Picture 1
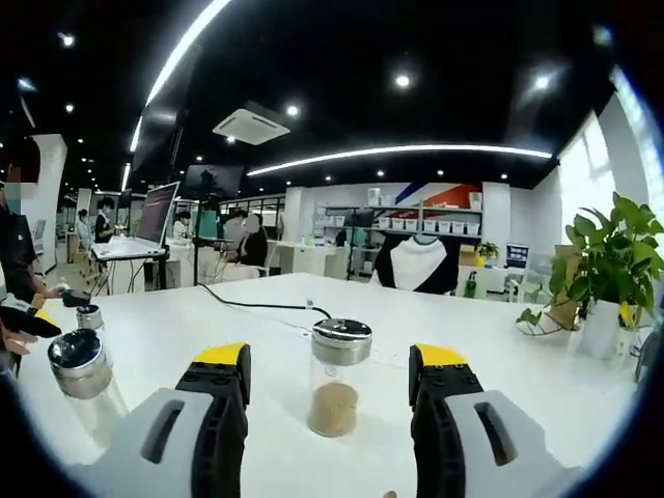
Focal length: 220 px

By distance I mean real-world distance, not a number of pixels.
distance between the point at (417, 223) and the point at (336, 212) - 2.2 metres
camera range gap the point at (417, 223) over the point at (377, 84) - 2.4 metres
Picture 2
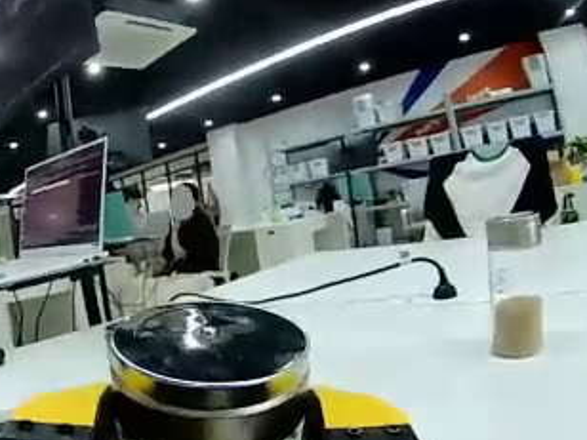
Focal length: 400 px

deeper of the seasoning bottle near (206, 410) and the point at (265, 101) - the point at (265, 101)
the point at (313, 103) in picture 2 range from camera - 6.0 metres
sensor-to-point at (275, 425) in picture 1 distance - 0.2 metres
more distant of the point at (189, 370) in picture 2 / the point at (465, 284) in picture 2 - the point at (465, 284) in picture 2
